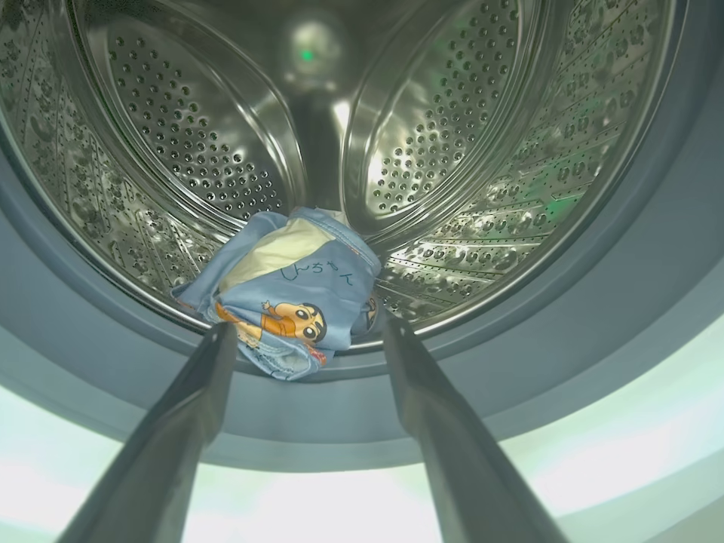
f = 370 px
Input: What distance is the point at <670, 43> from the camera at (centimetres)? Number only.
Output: 16.0
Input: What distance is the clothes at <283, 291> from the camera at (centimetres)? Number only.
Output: 23.9
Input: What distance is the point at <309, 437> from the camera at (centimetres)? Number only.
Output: 19.8
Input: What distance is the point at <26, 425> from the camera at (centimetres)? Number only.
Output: 14.8
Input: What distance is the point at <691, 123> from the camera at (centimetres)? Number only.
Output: 15.8
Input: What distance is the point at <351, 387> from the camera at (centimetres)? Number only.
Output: 22.5
